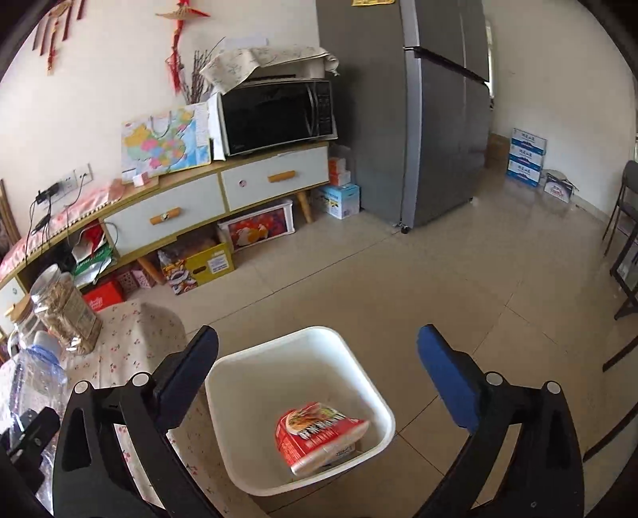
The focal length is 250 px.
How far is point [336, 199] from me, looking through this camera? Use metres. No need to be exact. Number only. 1.20
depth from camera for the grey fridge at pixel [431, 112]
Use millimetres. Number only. 761
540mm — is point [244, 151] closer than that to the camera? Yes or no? No.
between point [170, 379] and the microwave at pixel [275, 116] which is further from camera microwave at pixel [275, 116]
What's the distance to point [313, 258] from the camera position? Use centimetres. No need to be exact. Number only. 99
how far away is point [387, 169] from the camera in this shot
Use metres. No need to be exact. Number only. 1.00
